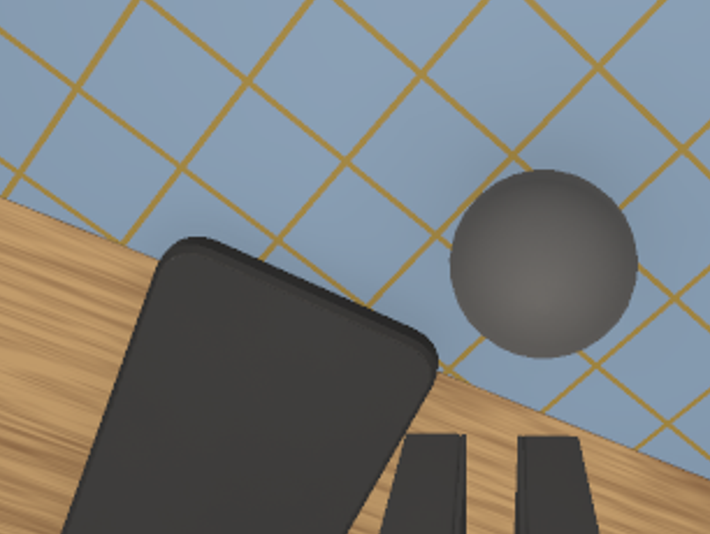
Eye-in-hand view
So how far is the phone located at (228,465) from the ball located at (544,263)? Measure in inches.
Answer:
Approximately 4.8 inches.
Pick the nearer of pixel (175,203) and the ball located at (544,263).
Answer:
The ball located at (544,263).
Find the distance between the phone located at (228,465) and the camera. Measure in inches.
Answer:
Approximately 9.9 inches.
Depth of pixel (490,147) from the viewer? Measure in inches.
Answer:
Approximately 8.0 inches.
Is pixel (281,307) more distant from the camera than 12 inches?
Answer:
No.
